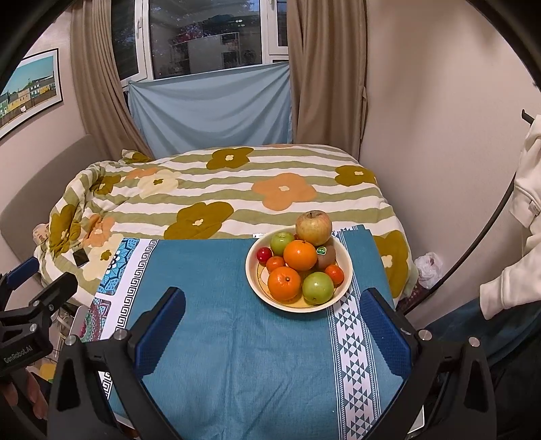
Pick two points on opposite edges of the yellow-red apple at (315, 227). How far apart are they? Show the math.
Physical size ≈ 7.2 cm
Opposite edges: (297, 218), (331, 235)
Size in pixels = √((331 - 297)² + (235 - 218)²) = 38 px
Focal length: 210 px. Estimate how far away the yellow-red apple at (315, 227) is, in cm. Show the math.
Distance from the camera = focal length · physical size / size in pixels = 210 · 7.2 / 38 = 39.8 cm
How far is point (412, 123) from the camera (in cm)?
74.2
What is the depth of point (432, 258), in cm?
68.8
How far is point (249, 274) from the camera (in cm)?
36.7
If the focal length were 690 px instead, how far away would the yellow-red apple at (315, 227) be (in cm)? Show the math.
Distance from the camera = focal length · physical size / size in pixels = 690 · 7.2 / 38 = 130.7 cm
